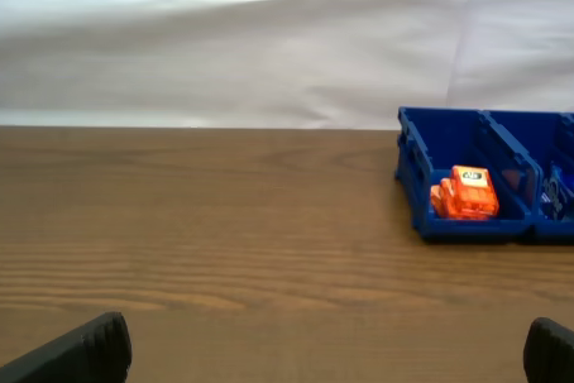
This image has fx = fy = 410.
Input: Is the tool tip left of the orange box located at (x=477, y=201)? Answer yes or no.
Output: yes
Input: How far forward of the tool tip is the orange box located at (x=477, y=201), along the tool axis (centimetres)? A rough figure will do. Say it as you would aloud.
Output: twenty-eight centimetres
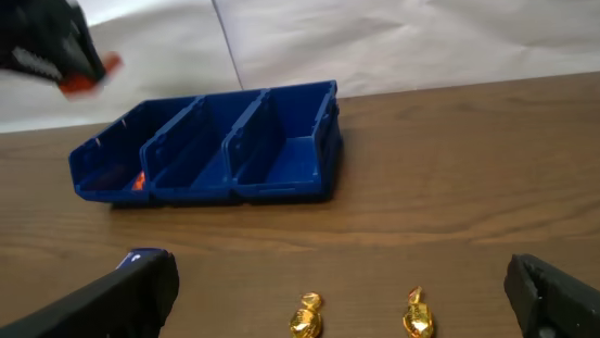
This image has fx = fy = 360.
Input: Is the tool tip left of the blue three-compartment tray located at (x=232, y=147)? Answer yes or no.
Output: no
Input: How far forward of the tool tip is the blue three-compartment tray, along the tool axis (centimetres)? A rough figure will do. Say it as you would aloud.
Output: twenty-six centimetres
